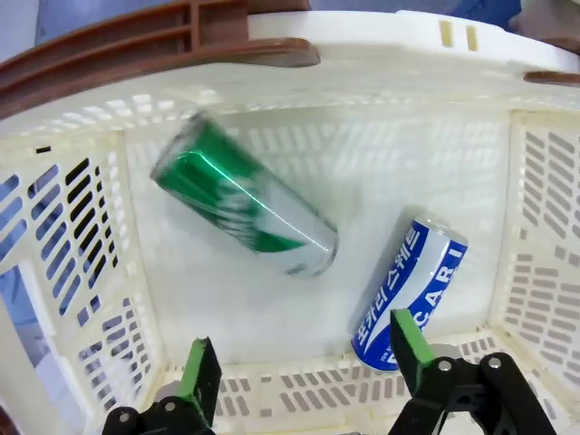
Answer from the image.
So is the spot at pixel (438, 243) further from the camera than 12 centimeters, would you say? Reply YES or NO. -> YES
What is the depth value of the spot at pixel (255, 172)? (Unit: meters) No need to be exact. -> 0.21 meters
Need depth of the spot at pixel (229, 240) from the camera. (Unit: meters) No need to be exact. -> 0.27 meters
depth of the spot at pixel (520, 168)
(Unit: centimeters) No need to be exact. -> 26 centimeters
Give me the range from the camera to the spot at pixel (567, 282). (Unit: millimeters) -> 200 millimeters
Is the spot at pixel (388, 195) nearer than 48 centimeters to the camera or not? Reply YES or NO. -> YES
